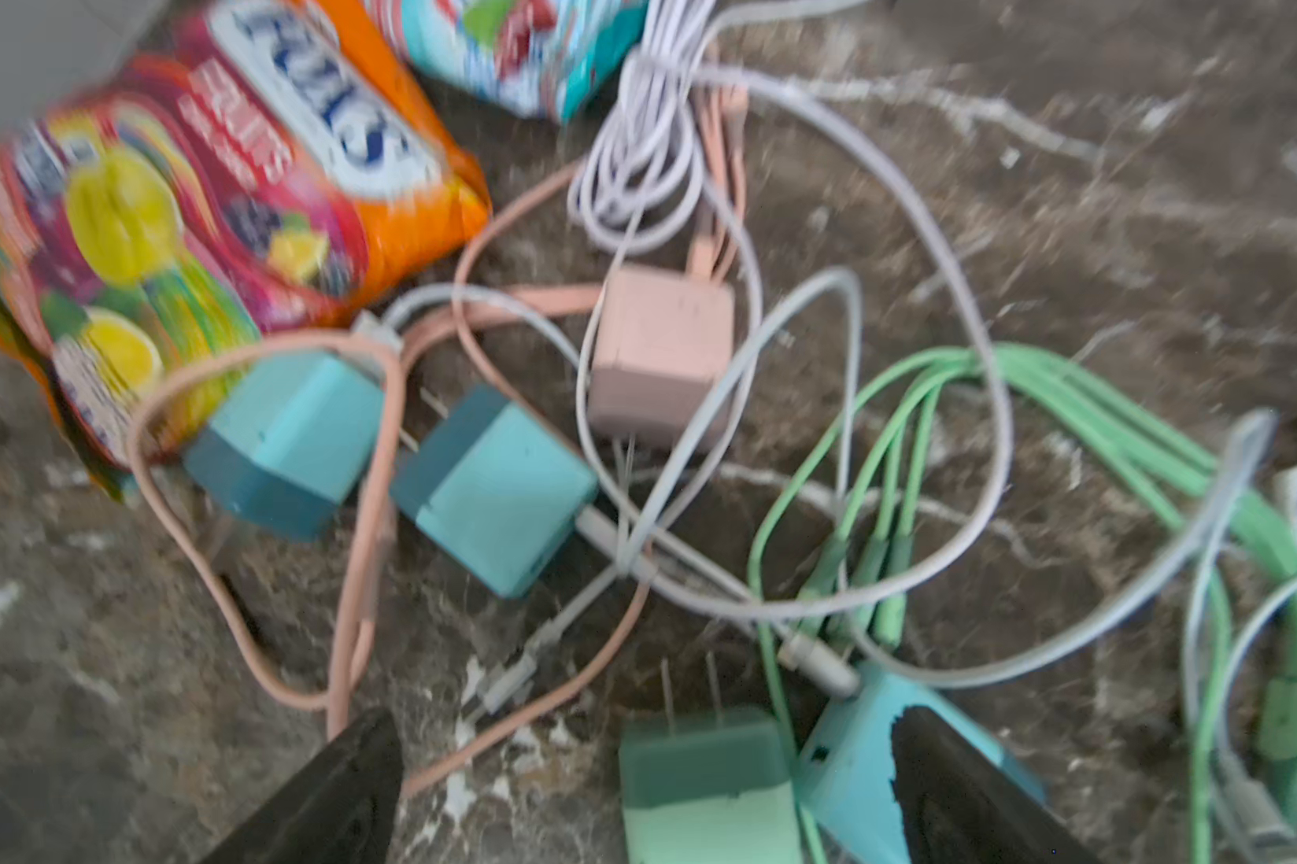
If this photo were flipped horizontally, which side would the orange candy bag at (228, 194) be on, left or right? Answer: Right
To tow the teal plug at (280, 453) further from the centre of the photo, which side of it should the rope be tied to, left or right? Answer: Left
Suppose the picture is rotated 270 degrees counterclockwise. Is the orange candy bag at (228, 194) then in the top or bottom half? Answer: Top
